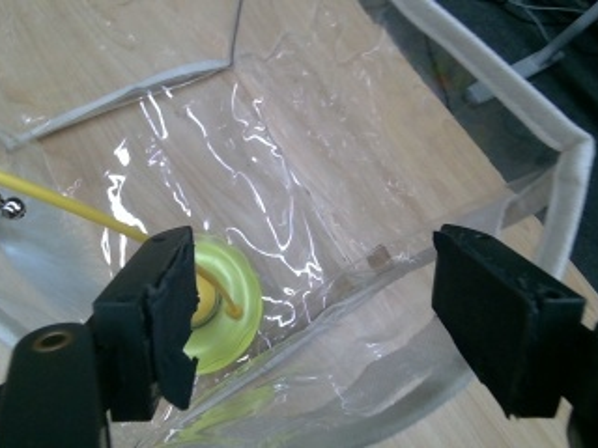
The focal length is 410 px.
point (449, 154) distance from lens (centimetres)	40.9
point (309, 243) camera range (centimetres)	33.6
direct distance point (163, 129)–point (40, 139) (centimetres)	9.2
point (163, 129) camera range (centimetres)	33.0
